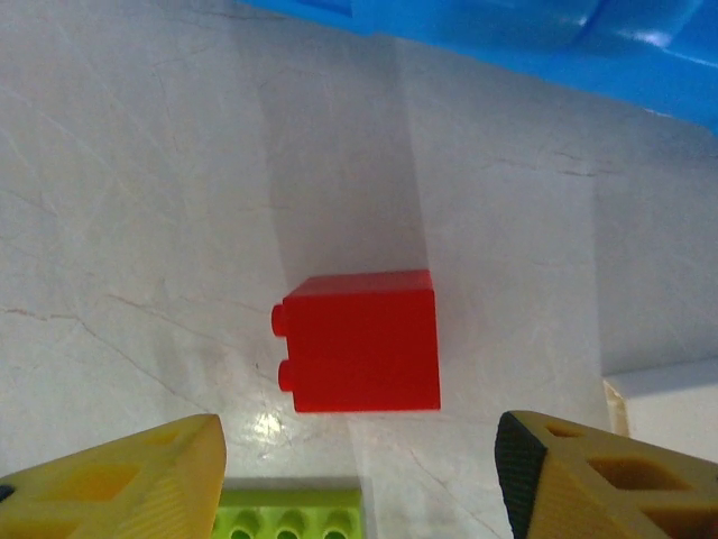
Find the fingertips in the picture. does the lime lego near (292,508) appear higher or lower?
In the picture, the lime lego near (292,508) appears lower than the fingertips.
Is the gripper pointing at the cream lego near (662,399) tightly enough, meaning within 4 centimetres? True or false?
false
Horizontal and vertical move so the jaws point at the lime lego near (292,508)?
2.3 centimetres left and 6.6 centimetres down in the gripper frame.
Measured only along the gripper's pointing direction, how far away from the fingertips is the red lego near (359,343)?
Something like 2.4 centimetres.
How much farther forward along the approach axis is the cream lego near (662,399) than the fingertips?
2.4 centimetres along the approach axis.
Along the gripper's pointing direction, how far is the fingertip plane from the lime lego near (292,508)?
It's 3.0 centimetres.
